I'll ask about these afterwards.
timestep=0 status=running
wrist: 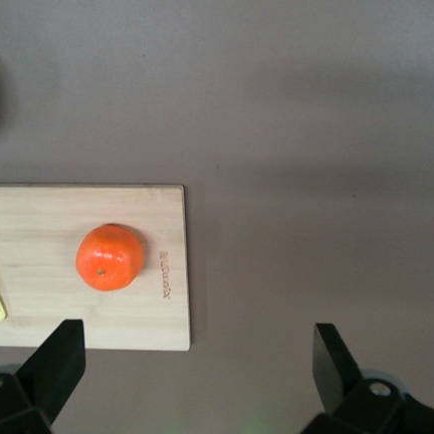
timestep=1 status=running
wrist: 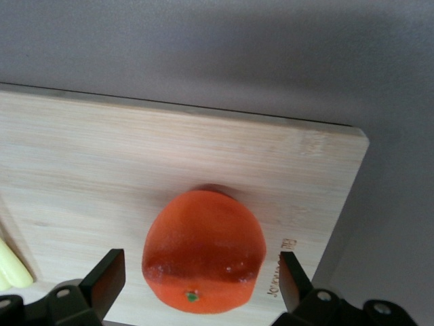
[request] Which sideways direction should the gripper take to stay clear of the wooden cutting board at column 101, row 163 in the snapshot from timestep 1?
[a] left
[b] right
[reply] [b] right
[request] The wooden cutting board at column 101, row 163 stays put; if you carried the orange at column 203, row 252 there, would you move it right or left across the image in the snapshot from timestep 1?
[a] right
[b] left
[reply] [b] left
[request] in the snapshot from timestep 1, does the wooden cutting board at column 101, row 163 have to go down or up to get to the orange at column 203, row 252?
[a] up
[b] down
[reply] [b] down
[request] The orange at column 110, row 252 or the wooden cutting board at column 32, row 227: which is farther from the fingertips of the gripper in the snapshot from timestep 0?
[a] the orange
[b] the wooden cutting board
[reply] [b] the wooden cutting board
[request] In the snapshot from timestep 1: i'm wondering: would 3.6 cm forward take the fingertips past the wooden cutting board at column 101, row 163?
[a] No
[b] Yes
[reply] [b] Yes
